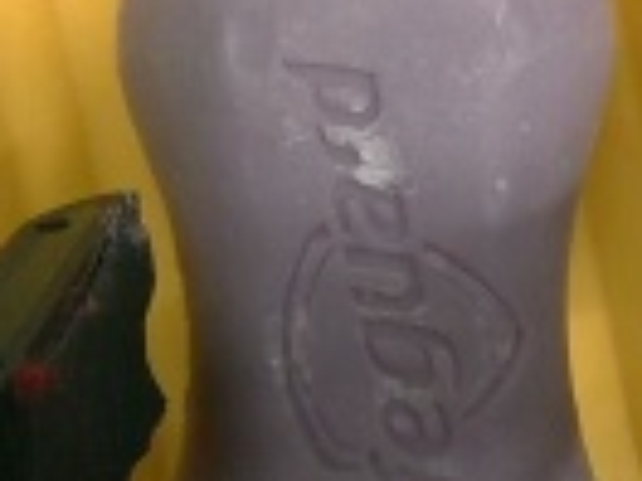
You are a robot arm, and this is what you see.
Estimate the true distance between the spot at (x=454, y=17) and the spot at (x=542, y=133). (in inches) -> 0.4 in.
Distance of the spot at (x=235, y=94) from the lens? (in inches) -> 3.2 in.
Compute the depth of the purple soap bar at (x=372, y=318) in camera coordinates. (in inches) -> 3.3 in.
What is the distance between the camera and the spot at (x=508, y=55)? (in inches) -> 3.2 in.
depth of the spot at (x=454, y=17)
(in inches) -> 3.2 in.
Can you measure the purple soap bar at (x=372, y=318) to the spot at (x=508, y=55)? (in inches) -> 0.9 in.
